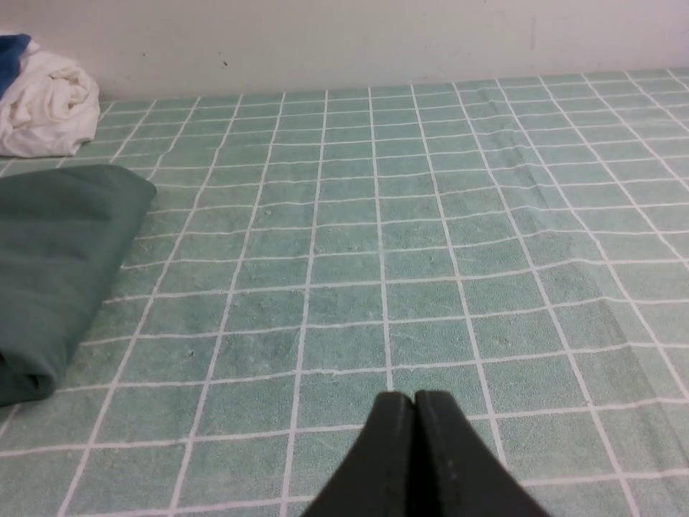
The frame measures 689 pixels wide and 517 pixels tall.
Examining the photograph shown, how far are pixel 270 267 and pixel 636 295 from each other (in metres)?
0.23

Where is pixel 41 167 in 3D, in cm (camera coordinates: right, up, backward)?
(-27.2, 8.2, -61.3)

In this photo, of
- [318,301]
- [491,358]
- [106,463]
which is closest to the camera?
[106,463]

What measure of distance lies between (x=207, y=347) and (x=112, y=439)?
0.07 metres

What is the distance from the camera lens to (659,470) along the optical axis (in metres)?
0.27

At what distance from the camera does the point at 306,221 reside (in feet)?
1.61

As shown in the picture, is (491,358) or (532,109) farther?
(532,109)

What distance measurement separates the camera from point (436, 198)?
1.655 feet

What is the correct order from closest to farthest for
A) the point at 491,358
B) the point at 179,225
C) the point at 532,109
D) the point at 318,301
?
the point at 491,358
the point at 318,301
the point at 179,225
the point at 532,109

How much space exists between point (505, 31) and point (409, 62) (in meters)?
0.11

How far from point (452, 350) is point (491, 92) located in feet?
1.41

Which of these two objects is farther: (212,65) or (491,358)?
(212,65)

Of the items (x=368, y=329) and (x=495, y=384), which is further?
(x=368, y=329)

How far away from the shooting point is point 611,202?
477 mm

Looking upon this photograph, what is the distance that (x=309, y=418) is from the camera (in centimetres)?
32.1

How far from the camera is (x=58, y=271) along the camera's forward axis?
1.260 ft

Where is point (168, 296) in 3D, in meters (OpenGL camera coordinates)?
(-0.111, -0.024, -0.420)

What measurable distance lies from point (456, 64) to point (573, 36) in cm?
13.0

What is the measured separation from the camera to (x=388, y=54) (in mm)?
725

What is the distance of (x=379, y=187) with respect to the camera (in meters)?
0.53

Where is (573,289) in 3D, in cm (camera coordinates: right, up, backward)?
(14.0, -1.9, -38.9)

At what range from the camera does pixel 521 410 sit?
0.31 meters

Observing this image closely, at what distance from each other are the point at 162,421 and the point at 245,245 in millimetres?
165
